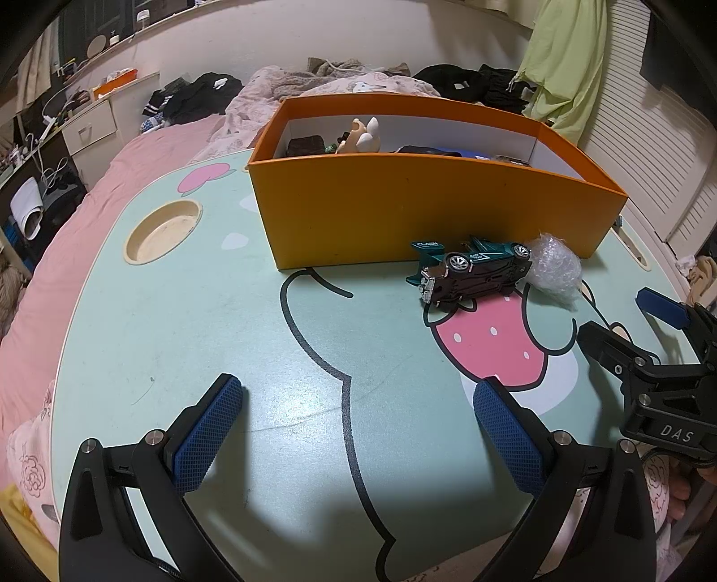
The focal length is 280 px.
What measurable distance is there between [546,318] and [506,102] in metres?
1.186

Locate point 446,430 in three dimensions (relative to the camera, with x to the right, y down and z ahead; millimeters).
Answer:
(37, 53, 100)

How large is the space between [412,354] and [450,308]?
0.109ft

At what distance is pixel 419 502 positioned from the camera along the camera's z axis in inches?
3.22

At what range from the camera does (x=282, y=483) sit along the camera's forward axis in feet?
0.281

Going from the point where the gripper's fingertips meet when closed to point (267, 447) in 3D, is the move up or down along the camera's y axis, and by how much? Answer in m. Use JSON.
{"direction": "down", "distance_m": 0.024}

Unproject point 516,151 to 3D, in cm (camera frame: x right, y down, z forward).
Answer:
(15.7, -14.7, 20.9)

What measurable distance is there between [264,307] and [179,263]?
0.079m

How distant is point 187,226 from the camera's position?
7.16 inches

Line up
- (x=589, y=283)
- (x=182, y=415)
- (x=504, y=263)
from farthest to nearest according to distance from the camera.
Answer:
(x=589, y=283), (x=504, y=263), (x=182, y=415)

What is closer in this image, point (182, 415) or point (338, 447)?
point (182, 415)

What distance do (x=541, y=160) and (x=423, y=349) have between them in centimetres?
22.9

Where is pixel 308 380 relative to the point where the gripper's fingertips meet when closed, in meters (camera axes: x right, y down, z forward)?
(-0.020, -0.001, -0.018)

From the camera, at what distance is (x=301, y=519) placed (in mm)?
77

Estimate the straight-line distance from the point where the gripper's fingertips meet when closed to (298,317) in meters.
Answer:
0.039

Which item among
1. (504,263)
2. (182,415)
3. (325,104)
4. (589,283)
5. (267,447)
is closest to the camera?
(182,415)

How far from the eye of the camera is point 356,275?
0.483ft

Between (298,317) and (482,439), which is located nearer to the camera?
(482,439)

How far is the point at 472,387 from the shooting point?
111 millimetres

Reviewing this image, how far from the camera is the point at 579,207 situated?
0.123 metres

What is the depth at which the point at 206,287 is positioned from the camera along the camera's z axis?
14.2cm

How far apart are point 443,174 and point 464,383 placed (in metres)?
0.093

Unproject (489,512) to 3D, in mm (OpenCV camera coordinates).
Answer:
(53, 85, 76)

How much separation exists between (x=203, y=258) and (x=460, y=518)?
0.638ft

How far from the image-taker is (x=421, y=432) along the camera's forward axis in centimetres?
10.0

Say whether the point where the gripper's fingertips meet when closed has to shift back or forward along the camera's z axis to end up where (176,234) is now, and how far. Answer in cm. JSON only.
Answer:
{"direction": "forward", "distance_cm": 4.6}

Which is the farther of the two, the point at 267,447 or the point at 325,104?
the point at 325,104
